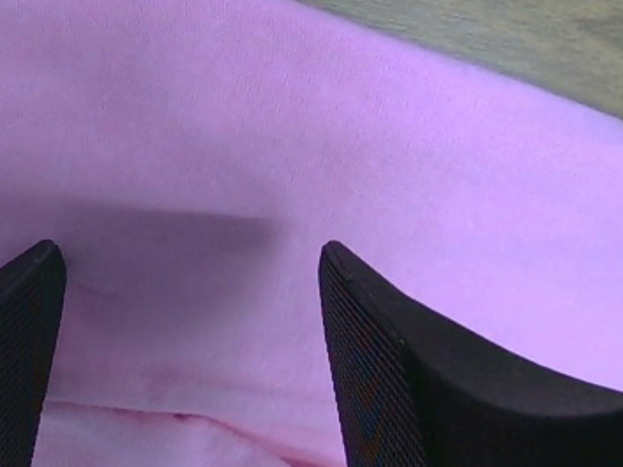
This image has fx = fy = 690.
Q1. Compare the depth of the point at (348, 363) and the point at (396, 67); which is closer to the camera? Answer in a sentence.
A1. That's the point at (348, 363).

Q2. Please verify whether the lens is less than 8.6 centimeters from the point at (288, 92).
A2. no

Q3. If you measured from the camera, would the point at (179, 429) or the point at (48, 108) be closer? Tell me briefly.
A3. the point at (48, 108)

Q4. Determine the distance from the point at (179, 429) to the point at (48, 108). Tell me briefly.
A4. About 8.3 centimeters, straight-line.

Q5. Tell me the distance from the viewpoint to the point at (115, 104). Tell me briefly.
A5. Maybe 14.4 centimeters.

